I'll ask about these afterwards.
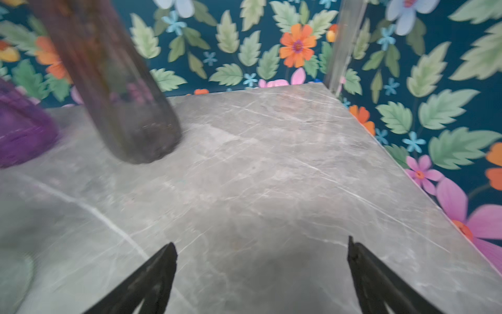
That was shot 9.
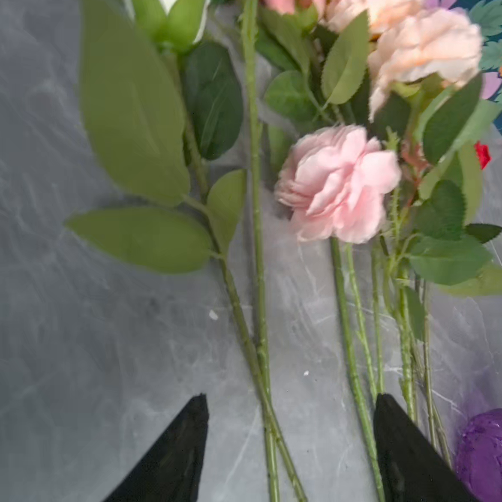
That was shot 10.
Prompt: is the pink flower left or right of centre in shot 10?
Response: Right

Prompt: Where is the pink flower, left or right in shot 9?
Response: Right

